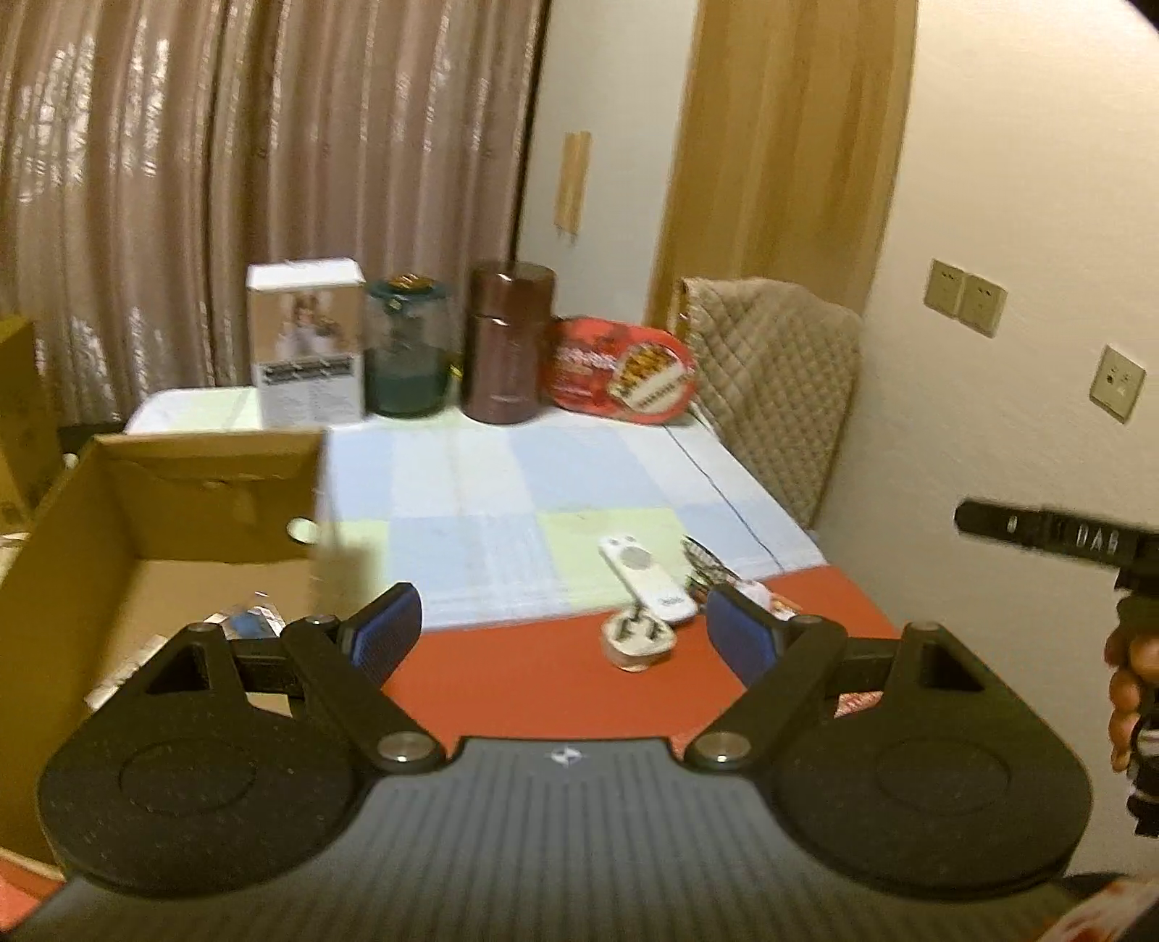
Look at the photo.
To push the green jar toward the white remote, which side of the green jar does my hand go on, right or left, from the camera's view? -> Left
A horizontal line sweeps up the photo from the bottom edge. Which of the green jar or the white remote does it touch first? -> The white remote
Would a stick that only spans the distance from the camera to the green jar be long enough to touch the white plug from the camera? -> Yes
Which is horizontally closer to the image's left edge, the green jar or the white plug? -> The green jar
